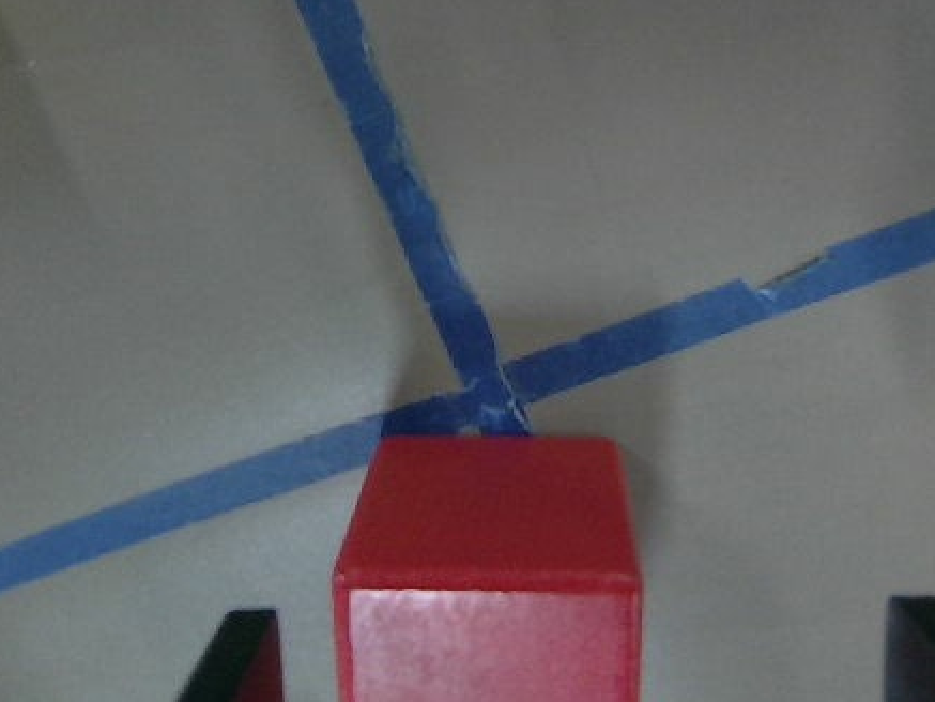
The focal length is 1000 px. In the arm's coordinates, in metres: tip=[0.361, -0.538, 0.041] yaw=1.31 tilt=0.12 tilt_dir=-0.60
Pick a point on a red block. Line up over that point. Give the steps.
Red block: at (486, 585)
Where the gripper would land: (576, 623)
Gap right in the image ≈ -0.014 m
Gap up in the image ≈ 0.008 m
Image right, in the arm's axes = (cos(yaw), sin(yaw)) = (cos(1.31), sin(1.31)) = (0.258, 0.966)
Image up, in the arm's axes = (-sin(yaw), cos(yaw)) = (-0.966, 0.258)
Move = gap right × image right + gap up × image up = -0.014 × (0.258, 0.966) + 0.008 × (-0.966, 0.258) = (-0.011, -0.011) m
New position = tip + move = (0.361, -0.538) + (-0.011, -0.011) = (0.350, -0.549) m
Distance to move = √((-0.011)² + (-0.011)²) = 0.016 m
Lined up to begin with (within 0.02 m)? 0.016 < 0.02, so yes
